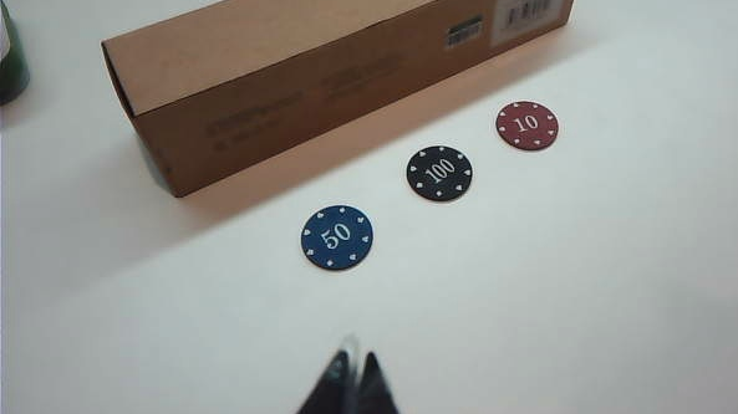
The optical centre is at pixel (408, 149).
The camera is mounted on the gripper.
Output the position of the red chip relative to the camera: x, y, z in millimetres, axes x right, y up, z backward.
(73, 15, -351)

